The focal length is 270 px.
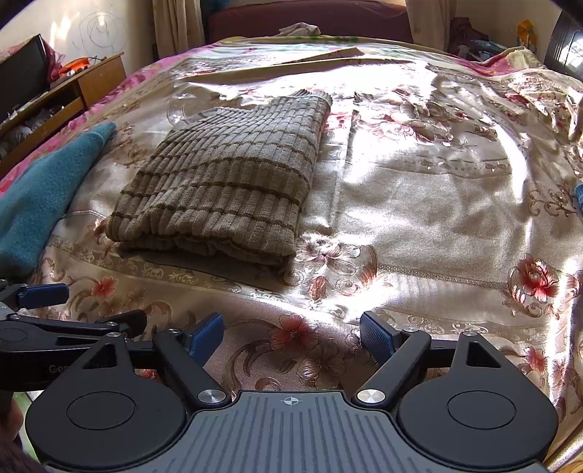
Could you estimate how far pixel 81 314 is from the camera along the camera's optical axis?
0.19 metres

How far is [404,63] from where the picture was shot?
63.7 cm

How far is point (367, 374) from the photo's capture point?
0.14 meters

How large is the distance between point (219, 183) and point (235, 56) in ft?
2.97

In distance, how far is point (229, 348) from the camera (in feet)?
0.55

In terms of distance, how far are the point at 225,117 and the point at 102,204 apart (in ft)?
0.64

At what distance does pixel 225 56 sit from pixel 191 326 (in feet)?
3.40

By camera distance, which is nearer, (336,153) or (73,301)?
(73,301)

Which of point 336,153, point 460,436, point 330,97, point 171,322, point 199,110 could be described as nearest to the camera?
point 460,436

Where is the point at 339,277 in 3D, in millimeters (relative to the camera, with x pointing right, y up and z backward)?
(35, -19, -201)

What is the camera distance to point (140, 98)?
0.52 metres

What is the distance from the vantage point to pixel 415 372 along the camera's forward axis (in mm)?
71

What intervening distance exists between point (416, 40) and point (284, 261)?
2107mm

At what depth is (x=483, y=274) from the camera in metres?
0.20

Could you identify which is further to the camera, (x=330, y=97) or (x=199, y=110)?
(x=199, y=110)

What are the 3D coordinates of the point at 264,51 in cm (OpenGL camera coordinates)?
(-10.6, 74.8, -81.5)

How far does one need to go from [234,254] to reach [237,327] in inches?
2.41

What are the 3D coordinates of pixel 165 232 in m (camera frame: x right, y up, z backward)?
(-0.105, 0.016, -0.206)

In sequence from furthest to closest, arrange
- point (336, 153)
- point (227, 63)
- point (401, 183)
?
point (227, 63) → point (336, 153) → point (401, 183)

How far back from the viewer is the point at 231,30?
1.63 meters

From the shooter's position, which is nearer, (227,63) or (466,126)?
(466,126)

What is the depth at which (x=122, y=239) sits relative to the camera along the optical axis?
21.7cm

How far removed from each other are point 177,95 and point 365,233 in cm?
50.0
